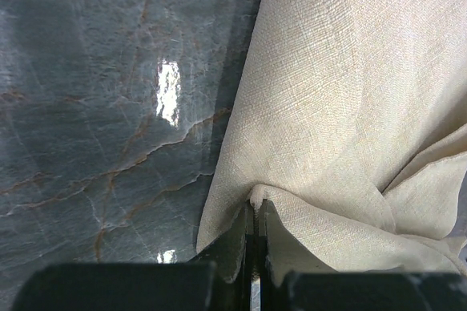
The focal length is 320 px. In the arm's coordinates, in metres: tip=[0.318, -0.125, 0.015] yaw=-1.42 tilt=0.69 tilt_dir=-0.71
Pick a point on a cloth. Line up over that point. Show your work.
Cloth: pixel (374, 88)
Where the gripper would land: (248, 200)
Gap right in the picture: about 0.077 m
Gap up in the picture: about 0.047 m
Picture right, in the arm's axes = (cos(yaw), sin(yaw)) = (cos(-1.42), sin(-1.42)) = (0.150, -0.989)
Picture up, in the arm's axes = (-sin(yaw), cos(yaw)) = (0.989, 0.150)
Move = gap right * picture right + gap up * picture up = 0.077 * (0.150, -0.989) + 0.047 * (0.989, 0.150) = (0.058, -0.069) m
Target = tip + move = (0.318, -0.125) + (0.058, -0.069) = (0.376, -0.194) m
Distance to move = sqrt(0.058^2 + (-0.069)^2) = 0.090 m
Lined up before the move (within 0.02 m)? 0.090 >= 0.02, so no
